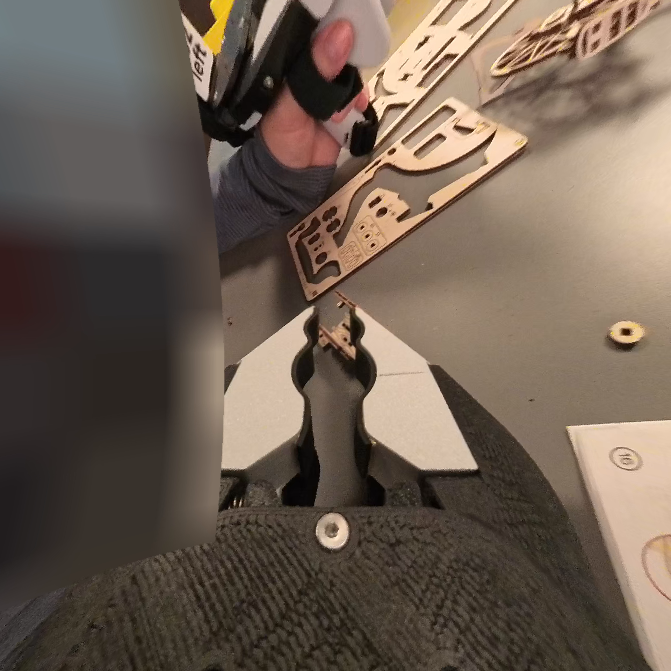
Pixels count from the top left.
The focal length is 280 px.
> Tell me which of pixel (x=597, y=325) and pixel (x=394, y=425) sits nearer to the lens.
Pixel (x=394, y=425)
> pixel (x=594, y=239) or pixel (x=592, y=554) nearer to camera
Pixel (x=592, y=554)
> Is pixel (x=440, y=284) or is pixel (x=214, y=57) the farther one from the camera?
Pixel (x=214, y=57)
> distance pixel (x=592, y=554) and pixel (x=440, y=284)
126 mm
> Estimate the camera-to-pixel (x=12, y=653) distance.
157 mm
